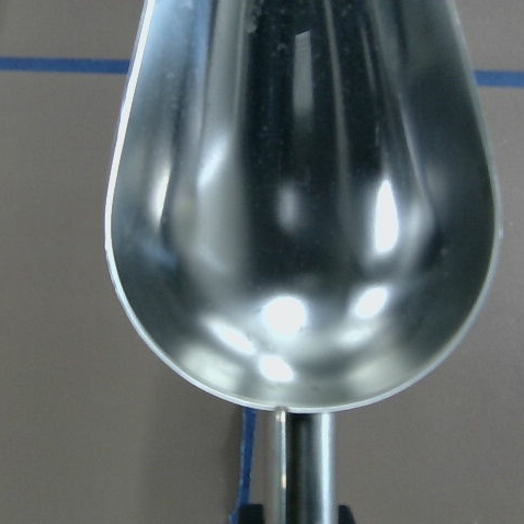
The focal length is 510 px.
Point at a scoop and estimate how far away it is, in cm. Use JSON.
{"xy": [303, 211], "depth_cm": 12.2}
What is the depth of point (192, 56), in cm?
11.7
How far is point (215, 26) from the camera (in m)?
0.120
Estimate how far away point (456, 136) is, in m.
0.125
